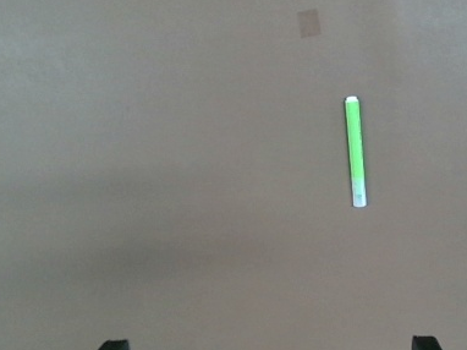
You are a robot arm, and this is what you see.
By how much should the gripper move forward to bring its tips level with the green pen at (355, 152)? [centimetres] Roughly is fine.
41 cm in the pointing direction.
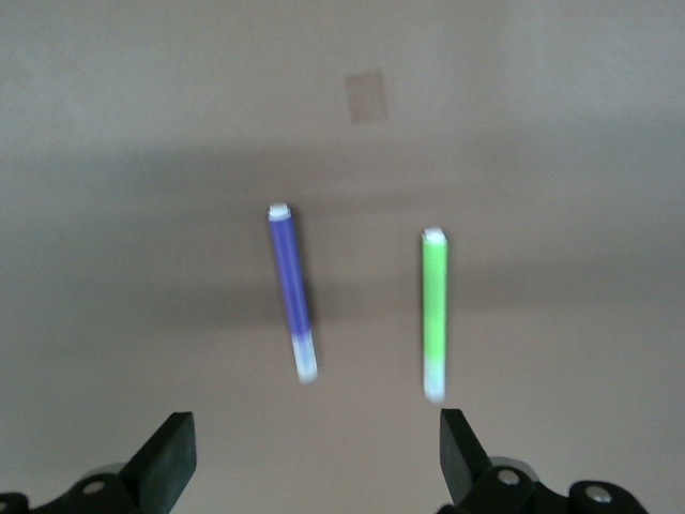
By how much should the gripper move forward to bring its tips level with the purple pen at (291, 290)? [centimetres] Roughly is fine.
14 cm in the pointing direction.
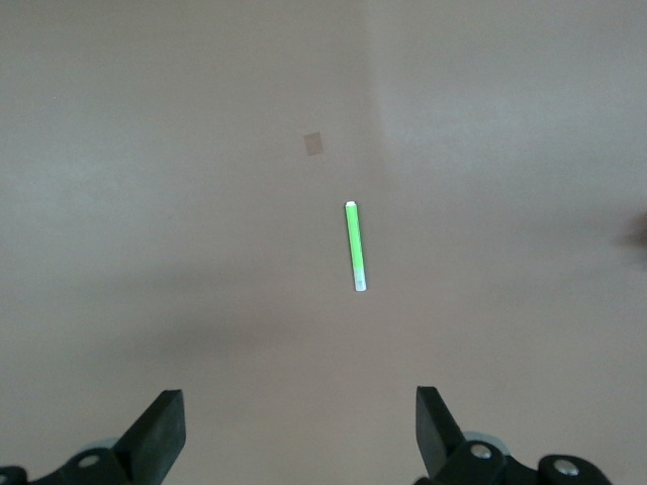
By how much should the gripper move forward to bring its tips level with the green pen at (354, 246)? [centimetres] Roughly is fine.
42 cm in the pointing direction.
